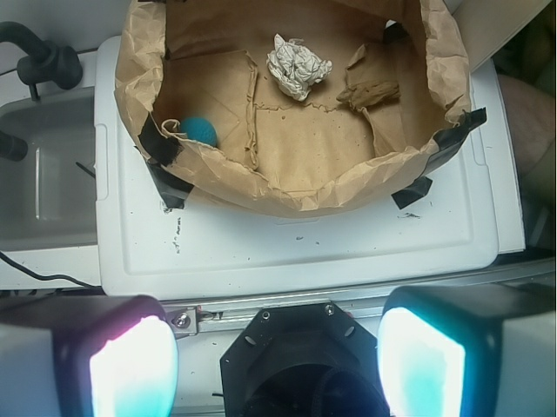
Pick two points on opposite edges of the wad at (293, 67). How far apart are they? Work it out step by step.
Physical size ≈ 5.1 cm
Opposite edges: (271, 51), (314, 82)
Apparent size = √((314 − 271)² + (82 − 51)²) = 53 px
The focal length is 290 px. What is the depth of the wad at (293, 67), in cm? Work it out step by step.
Depth = focal length × physical size ÷ apparent size = 290 × 5.1 ÷ 53 = 27.9 cm
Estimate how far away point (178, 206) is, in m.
0.293
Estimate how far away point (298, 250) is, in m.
0.287
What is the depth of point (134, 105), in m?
0.177
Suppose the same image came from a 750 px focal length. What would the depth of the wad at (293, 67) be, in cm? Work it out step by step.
Depth = focal length × physical size ÷ apparent size = 750 × 5.1 ÷ 53 = 72.2 cm
